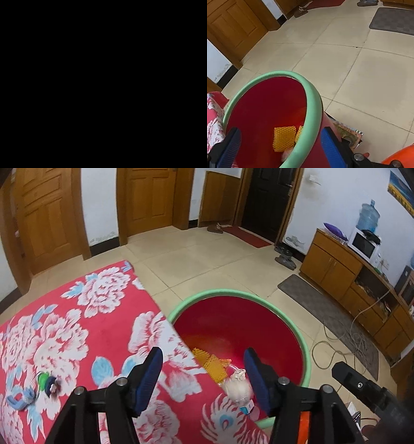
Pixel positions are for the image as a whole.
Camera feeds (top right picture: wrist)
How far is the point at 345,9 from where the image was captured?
1.582 meters

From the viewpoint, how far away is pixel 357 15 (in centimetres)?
136.8

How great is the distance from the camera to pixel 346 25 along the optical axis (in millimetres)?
1326

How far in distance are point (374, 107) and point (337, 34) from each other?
0.836 m

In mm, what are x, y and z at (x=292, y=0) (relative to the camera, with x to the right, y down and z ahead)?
(-247, -1460, 2145)

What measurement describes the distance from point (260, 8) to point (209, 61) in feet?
3.629

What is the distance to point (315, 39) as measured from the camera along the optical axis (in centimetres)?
140.1

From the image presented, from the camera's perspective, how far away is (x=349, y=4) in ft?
5.339

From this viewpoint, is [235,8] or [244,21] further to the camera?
[244,21]

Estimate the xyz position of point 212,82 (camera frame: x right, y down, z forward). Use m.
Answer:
(-1.273, -0.035, 1.535)

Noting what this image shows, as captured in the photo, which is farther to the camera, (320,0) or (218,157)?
(320,0)

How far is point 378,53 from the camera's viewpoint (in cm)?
92.7

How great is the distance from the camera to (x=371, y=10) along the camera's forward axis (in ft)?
4.406

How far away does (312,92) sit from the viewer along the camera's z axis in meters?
0.212

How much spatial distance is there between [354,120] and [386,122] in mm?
177

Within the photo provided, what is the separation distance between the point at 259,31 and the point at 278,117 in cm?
213.2

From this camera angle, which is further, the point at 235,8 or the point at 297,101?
the point at 235,8
